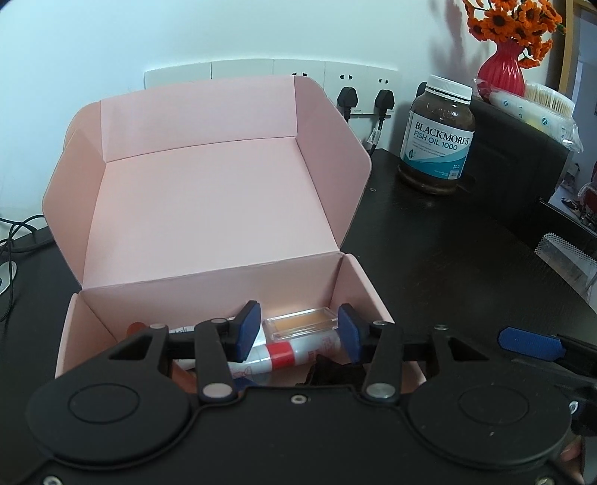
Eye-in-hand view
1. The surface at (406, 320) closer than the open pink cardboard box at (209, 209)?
no
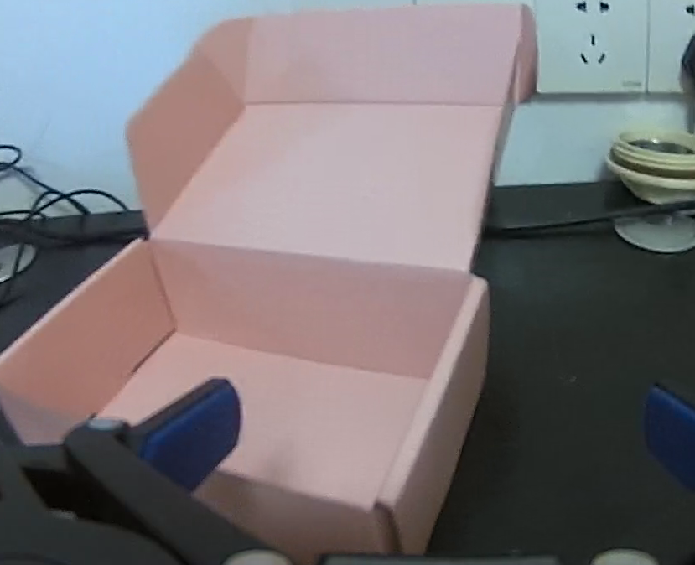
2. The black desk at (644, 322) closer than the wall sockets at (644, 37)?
yes
